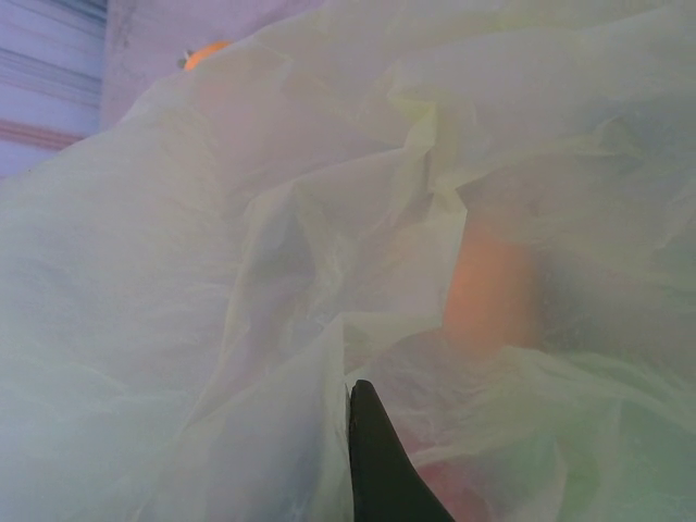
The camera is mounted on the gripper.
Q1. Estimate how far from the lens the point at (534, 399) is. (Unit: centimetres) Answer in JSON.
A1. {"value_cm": 22.8}

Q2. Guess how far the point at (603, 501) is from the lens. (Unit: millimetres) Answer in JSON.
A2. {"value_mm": 208}

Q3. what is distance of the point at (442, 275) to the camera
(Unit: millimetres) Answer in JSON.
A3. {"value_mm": 254}

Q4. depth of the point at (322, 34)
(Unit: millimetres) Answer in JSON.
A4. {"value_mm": 340}

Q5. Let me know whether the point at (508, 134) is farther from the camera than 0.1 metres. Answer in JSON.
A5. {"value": true}

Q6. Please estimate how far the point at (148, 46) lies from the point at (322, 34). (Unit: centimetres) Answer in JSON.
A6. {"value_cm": 35.5}

